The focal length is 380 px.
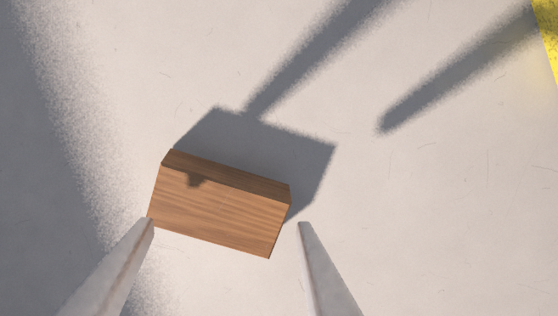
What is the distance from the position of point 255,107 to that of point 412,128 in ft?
0.291

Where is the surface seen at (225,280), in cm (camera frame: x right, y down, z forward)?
(-3.5, 7.9, 24.4)

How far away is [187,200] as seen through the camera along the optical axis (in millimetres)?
195

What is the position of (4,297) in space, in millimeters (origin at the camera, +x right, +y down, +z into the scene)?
(-179, 91, 241)

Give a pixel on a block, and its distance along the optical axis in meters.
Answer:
[218, 204], 0.197 meters

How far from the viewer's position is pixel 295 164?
217mm

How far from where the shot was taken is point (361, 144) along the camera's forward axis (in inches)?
8.47

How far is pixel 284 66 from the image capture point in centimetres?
19.7

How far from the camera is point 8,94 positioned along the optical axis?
19.5cm

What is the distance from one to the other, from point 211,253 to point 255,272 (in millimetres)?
30

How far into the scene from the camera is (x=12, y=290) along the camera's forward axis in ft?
0.785

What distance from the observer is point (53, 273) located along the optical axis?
0.775 ft

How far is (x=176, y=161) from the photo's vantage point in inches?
7.69
